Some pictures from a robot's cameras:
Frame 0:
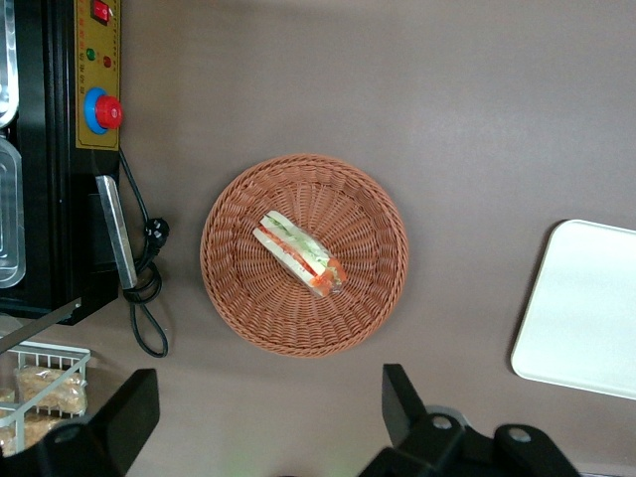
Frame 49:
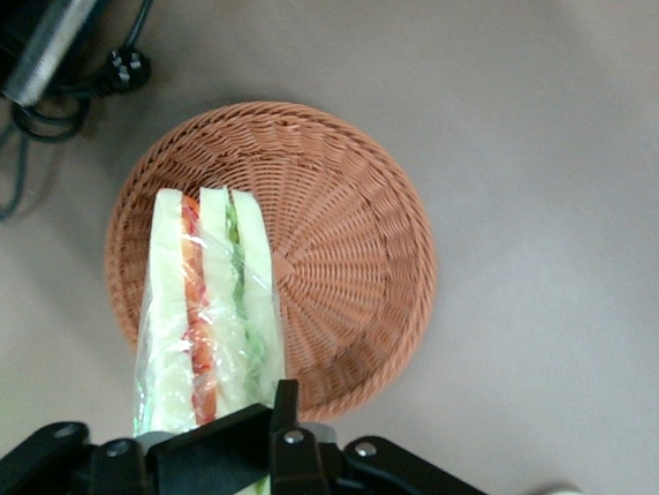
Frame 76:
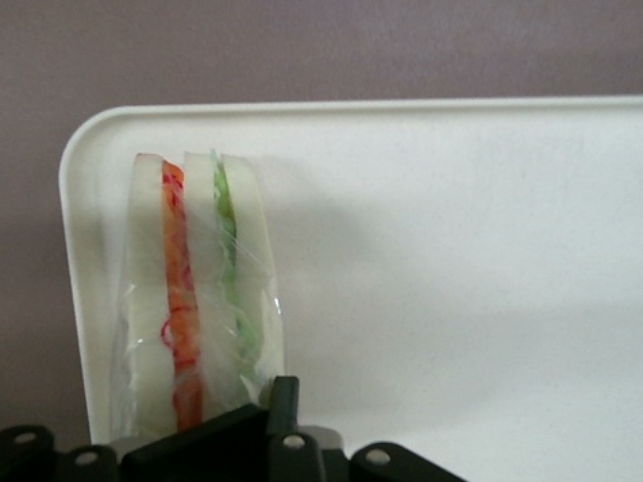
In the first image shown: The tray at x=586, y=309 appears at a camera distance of 600 mm.
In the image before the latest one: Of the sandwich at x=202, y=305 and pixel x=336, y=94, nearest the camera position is the sandwich at x=202, y=305.
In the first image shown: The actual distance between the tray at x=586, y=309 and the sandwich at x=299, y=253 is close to 465 mm.
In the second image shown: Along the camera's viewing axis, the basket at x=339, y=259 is 425 mm out.
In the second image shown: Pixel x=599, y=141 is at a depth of 406 mm.
